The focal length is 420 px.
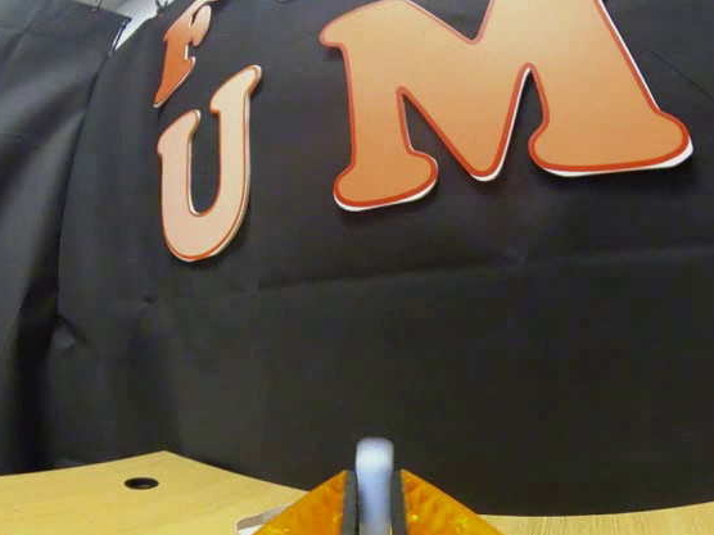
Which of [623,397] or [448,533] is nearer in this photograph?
[448,533]

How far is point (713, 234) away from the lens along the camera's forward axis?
0.756 feet

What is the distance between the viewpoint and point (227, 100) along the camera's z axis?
546 mm

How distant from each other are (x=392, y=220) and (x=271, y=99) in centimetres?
26.6

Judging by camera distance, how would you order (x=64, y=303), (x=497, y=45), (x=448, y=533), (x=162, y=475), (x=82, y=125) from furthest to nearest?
(x=82, y=125), (x=64, y=303), (x=162, y=475), (x=497, y=45), (x=448, y=533)

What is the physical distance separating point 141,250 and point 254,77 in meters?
0.40

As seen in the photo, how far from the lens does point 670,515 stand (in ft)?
0.74

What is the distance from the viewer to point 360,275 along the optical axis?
409 millimetres

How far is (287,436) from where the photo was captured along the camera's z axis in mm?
460

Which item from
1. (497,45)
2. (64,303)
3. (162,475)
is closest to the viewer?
(497,45)

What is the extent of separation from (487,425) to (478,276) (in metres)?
0.15

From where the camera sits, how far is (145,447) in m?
0.65

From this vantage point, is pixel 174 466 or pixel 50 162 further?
pixel 50 162

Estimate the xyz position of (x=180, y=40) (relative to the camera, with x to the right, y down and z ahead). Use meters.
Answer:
(-0.372, -0.553, 0.687)

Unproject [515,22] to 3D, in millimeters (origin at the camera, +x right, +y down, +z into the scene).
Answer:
(150, -277, 314)

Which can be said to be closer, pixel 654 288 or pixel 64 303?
pixel 654 288

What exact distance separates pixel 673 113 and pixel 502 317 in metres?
0.26

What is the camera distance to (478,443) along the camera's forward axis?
1.097 feet

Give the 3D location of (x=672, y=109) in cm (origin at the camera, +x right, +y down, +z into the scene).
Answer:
(25.6, -15.7, 24.2)

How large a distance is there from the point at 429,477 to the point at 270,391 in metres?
0.23

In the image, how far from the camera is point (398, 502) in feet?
0.36

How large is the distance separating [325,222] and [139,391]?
21.51 inches

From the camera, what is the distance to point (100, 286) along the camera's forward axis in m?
0.69
